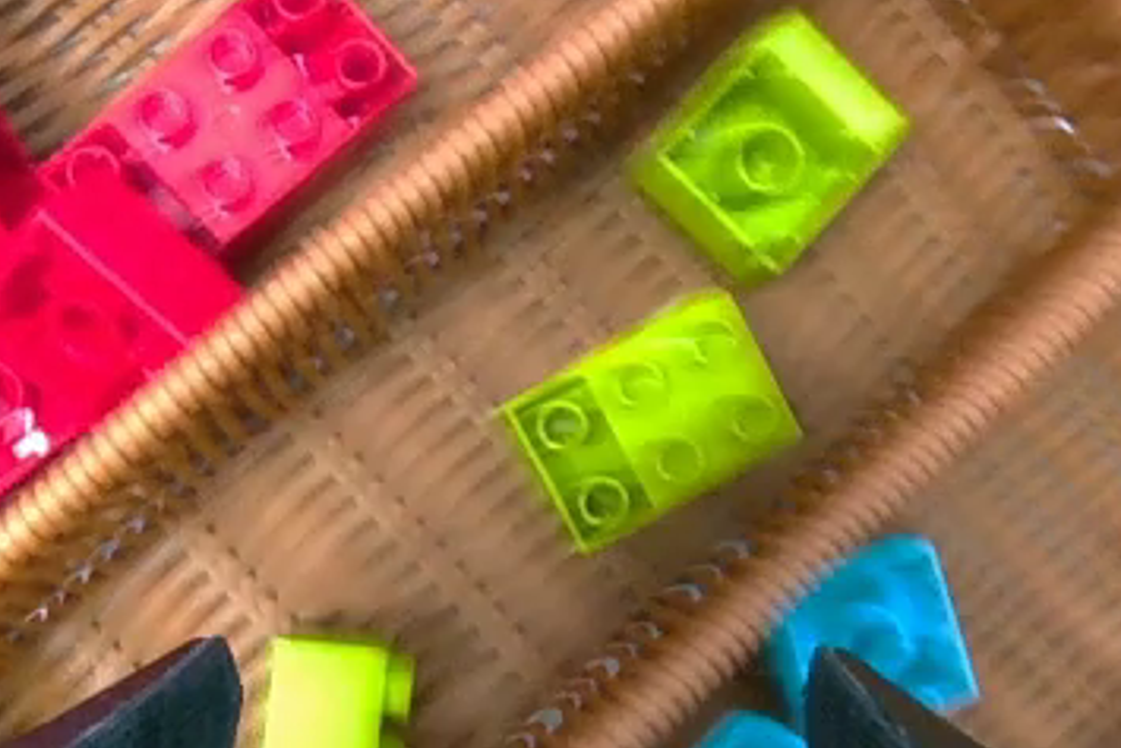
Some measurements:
In terms of actual size, which is smaller: the yellow-green brick near (339, 695) or the green brick near (781, 130)? the yellow-green brick
Which direction, right or left, gets the yellow-green brick near (339, 695) over to the green brick near (781, 130)? right
The red lego near (235, 127) doesn't move. Which way, right or left, does the green brick near (781, 130) need to travel in the image to reach it? left
vertically in the picture, does the yellow-green brick near (339, 695) go down or up to reach the green brick near (781, 130)? up
Which way does the yellow-green brick near (339, 695) have to go in the picture to reach the red lego near (235, 127)? Up or down? up
